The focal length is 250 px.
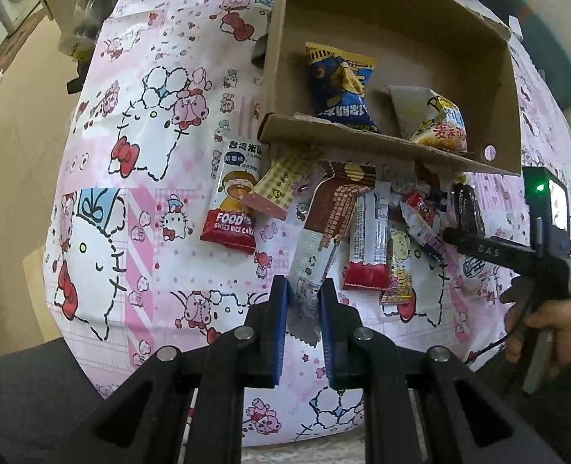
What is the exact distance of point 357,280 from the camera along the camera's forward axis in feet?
0.698

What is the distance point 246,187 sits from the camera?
0.201 meters

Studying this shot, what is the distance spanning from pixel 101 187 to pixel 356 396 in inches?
12.24

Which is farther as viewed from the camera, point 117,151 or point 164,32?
point 164,32

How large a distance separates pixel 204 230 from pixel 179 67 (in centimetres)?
19.1

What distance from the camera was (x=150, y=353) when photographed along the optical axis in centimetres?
17.5

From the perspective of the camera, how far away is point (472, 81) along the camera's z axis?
0.226 metres

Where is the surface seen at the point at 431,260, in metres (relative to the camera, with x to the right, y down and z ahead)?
(0.161, 0.033, 0.244)

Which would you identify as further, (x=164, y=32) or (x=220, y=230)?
(x=164, y=32)

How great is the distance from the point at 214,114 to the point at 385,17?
9.00 inches

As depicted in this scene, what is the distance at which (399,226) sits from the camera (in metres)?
0.236

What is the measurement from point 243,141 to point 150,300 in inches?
6.30

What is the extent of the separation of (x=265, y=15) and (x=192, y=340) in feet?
1.276

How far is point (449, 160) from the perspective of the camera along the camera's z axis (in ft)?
0.645

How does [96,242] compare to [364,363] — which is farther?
[96,242]

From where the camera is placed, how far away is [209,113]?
0.717ft

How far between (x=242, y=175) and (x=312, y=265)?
0.121 metres

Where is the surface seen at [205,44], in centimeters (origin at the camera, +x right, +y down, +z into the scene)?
(-10.0, -22.0, 22.7)

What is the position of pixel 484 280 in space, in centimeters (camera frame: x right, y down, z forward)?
(25.5, 6.7, 24.7)

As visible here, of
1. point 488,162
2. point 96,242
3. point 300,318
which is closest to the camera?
point 300,318

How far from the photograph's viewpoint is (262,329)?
0.257 ft

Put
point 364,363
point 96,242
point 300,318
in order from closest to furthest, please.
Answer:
point 364,363, point 300,318, point 96,242

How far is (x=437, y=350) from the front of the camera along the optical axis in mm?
61
